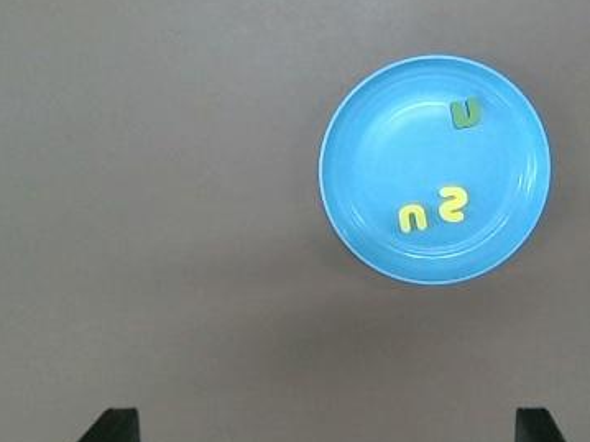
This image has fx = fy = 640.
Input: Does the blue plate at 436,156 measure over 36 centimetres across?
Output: Nope.
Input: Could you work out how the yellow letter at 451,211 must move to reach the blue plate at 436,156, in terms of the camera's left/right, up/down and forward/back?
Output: Left 1.3 centimetres; up 4.8 centimetres; back 0.2 centimetres.
